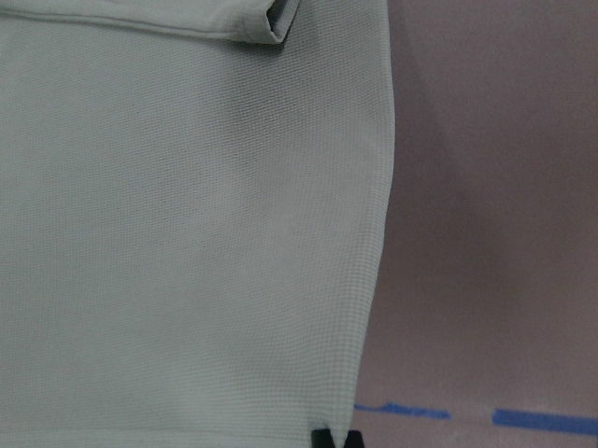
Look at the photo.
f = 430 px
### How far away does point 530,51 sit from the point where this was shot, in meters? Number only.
0.238

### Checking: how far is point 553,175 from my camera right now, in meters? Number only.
0.237

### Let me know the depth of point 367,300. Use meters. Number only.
0.187

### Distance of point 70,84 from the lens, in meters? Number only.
0.307

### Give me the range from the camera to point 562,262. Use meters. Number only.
0.238

